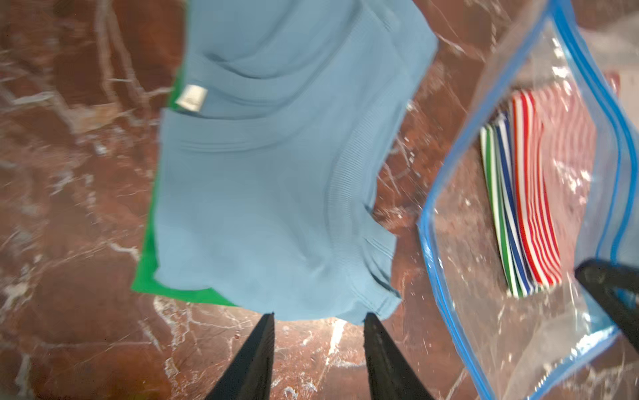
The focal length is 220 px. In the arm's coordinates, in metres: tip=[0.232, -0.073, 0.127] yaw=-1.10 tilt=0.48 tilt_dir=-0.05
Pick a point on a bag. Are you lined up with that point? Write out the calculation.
Bag: pixel (527, 334)
Spot straight below the gripper: (286, 248)
Error right in the image ≈ 0.305 m
Error up in the image ≈ -0.125 m
Image right, in the arm's axes = (cos(yaw), sin(yaw)) = (cos(-1.10), sin(-1.10)) = (0.454, -0.891)
Image up, in the arm's axes = (-sin(yaw), cos(yaw)) = (0.891, 0.454)
Move = error right × image right + error up × image up = 0.305 × (0.454, -0.891) + (-0.125) × (0.891, 0.454) = (0.027, -0.329) m
New position = tip + move = (0.232, -0.073) + (0.027, -0.329) = (0.259, -0.402) m
Length of the move = √(0.027² + (-0.329)²) = 0.330 m
Lined up (within 0.02 m)? 0.330 ≥ 0.02, so no
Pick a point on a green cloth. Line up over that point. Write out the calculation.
Green cloth: pixel (145, 285)
Spot straight below the gripper: (286, 248)
Error right in the image ≈ -0.117 m
Error up in the image ≈ -0.021 m
Image right, in the arm's axes = (cos(yaw), sin(yaw)) = (cos(-1.10), sin(-1.10)) = (0.454, -0.891)
Image up, in the arm's axes = (-sin(yaw), cos(yaw)) = (0.891, 0.454)
Move = error right × image right + error up × image up = -0.117 × (0.454, -0.891) + (-0.021) × (0.891, 0.454) = (-0.072, 0.095) m
New position = tip + move = (0.232, -0.073) + (-0.072, 0.095) = (0.160, 0.022) m
Length of the move = √((-0.072)² + 0.095²) = 0.119 m
Already lined up (within 0.02 m)? 0.119 ≥ 0.02, so no
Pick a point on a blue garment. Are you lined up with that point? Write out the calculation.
Blue garment: pixel (287, 65)
Spot straight below the gripper: (286, 248)
Error right in the image ≈ -0.002 m
Error up in the image ≈ 0.138 m
Image right, in the arm's axes = (cos(yaw), sin(yaw)) = (cos(-1.10), sin(-1.10)) = (0.454, -0.891)
Image up, in the arm's axes = (-sin(yaw), cos(yaw)) = (0.891, 0.454)
Move = error right × image right + error up × image up = -0.002 × (0.454, -0.891) + 0.138 × (0.891, 0.454) = (0.122, 0.064) m
New position = tip + move = (0.232, -0.073) + (0.122, 0.064) = (0.354, -0.009) m
Length of the move = √(0.122² + 0.064²) = 0.138 m
Lined up (within 0.02 m)? 0.138 ≥ 0.02, so no
